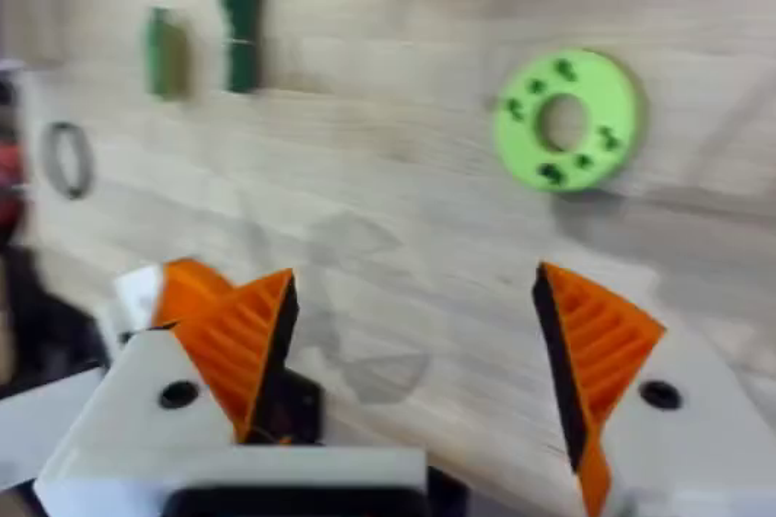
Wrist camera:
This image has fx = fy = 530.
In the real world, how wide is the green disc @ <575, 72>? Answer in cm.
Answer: 9.0
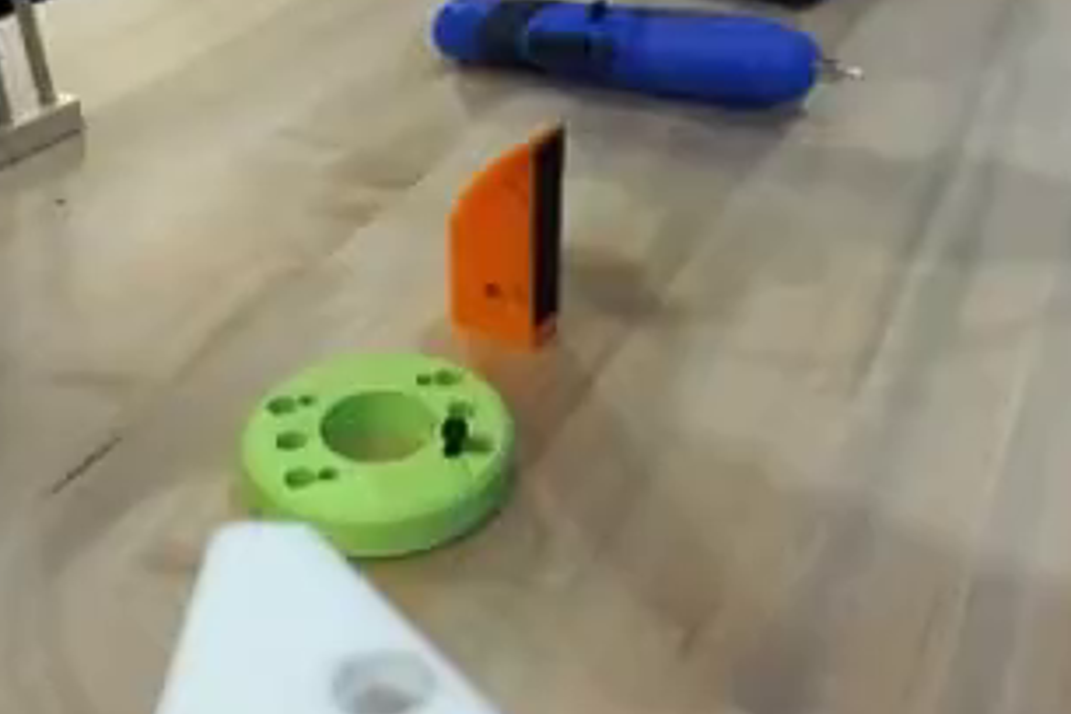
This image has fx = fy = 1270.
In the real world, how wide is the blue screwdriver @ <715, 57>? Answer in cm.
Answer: 4.3
